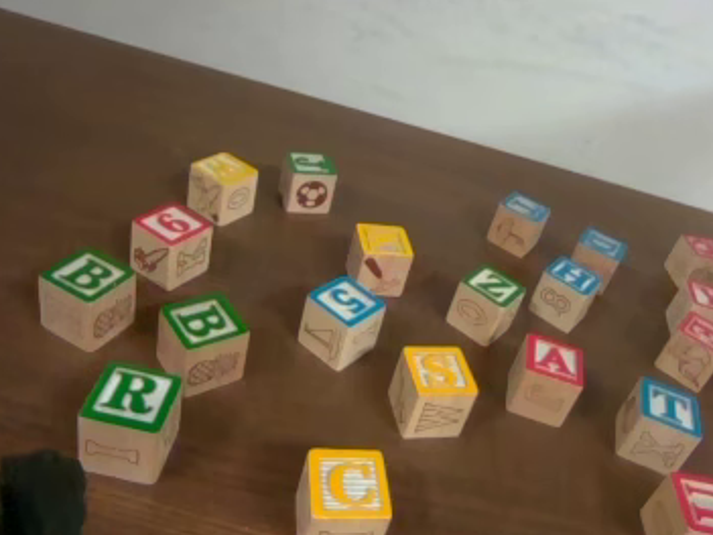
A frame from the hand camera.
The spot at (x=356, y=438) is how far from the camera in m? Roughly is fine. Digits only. 0.30
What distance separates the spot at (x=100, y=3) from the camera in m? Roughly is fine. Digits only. 0.59
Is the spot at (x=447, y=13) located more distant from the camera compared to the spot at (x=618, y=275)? Yep.
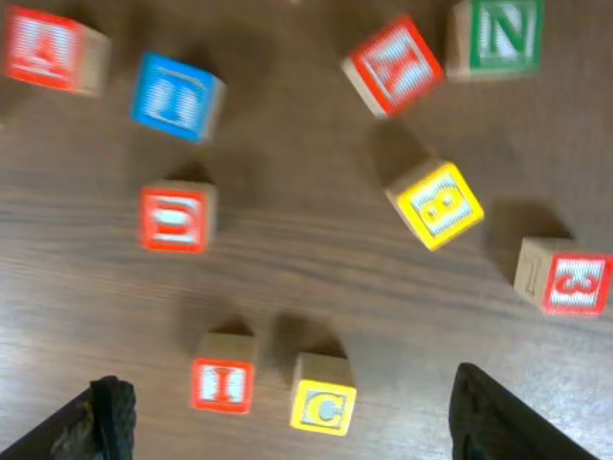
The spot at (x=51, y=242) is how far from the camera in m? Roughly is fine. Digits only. 0.25
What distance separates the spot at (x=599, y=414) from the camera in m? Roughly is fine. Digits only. 0.28
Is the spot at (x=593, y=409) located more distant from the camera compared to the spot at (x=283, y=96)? Yep.
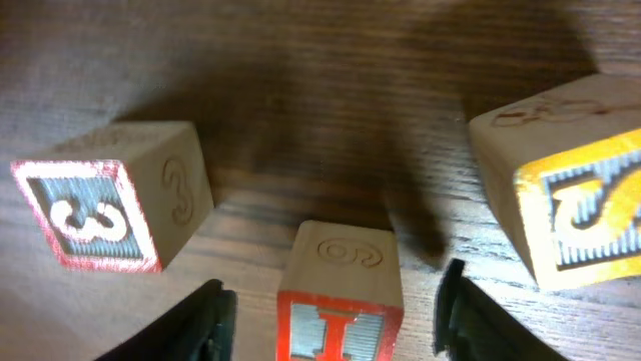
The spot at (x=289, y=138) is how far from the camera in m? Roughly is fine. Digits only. 0.09
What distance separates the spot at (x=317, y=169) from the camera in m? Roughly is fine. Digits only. 0.09
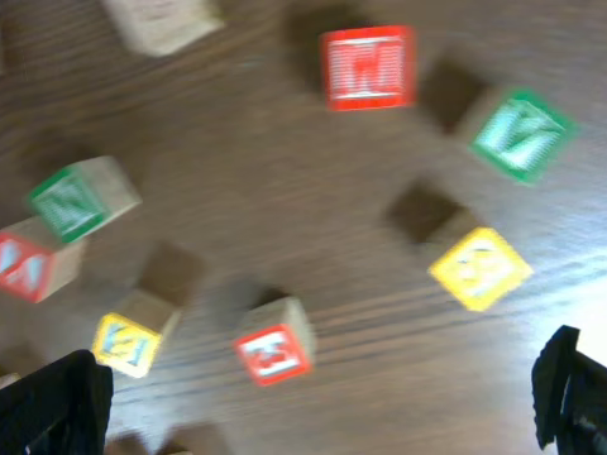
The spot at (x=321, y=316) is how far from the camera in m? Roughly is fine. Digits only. 0.23
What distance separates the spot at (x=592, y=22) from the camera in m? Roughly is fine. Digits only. 0.18
